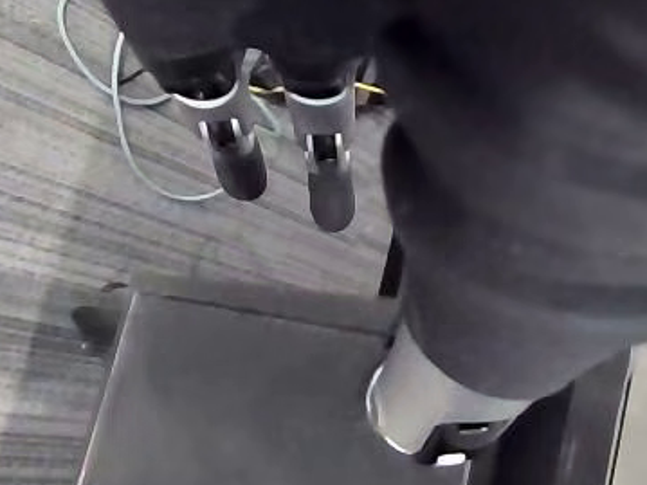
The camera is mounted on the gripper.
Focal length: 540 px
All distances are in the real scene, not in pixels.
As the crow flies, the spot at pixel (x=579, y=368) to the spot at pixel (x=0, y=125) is 65 centimeters.
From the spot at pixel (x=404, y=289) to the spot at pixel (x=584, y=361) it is 3 centimeters.
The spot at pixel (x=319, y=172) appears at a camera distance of 17 centimeters.
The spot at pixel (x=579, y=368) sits 7 centimeters from the camera.
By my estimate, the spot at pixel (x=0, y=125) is 60 centimeters from the camera.
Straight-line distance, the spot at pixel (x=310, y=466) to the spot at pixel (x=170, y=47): 16 centimeters.
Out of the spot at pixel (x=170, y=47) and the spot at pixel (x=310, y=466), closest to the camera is the spot at pixel (x=170, y=47).
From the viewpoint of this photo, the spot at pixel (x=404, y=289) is 8 centimeters away.
